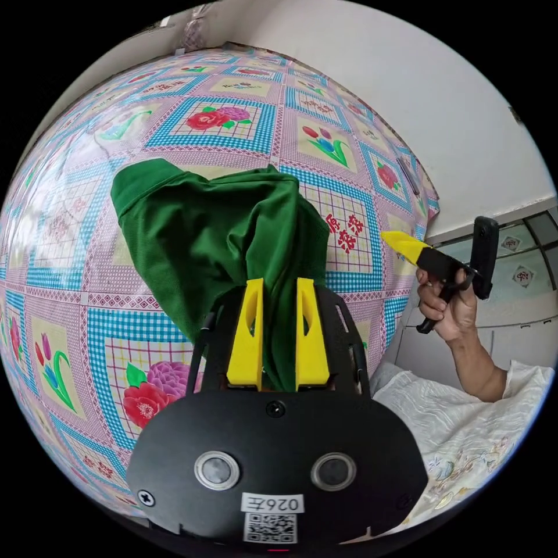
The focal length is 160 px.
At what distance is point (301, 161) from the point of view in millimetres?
288

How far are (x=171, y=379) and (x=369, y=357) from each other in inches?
14.22

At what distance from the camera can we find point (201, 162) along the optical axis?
21.1 cm

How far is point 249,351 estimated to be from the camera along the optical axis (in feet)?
0.240

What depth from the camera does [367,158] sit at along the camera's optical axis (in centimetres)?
40.1

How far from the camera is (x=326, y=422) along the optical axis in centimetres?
4.2

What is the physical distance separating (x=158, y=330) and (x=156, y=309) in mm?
26

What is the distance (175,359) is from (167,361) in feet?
0.040

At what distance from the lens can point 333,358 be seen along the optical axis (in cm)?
7.0

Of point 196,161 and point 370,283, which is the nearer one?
point 196,161

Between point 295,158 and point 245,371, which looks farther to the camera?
point 295,158

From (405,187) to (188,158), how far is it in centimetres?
76.0

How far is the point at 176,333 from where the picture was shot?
6.87 inches

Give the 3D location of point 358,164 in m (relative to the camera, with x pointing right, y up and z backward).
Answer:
(0.228, 0.349, -0.371)

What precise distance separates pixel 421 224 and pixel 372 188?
366 millimetres

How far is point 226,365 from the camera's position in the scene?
0.066 meters

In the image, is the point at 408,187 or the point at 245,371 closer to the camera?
the point at 245,371

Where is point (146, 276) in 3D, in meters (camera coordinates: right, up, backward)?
(-0.147, 0.008, -0.144)

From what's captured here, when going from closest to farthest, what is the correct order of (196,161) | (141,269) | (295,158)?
(141,269), (196,161), (295,158)

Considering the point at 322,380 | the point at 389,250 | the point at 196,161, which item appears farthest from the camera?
the point at 389,250

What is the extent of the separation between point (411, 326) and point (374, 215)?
74.87 inches

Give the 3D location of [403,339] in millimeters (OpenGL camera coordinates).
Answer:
(1471, -663, -1576)

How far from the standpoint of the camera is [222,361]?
0.068 metres
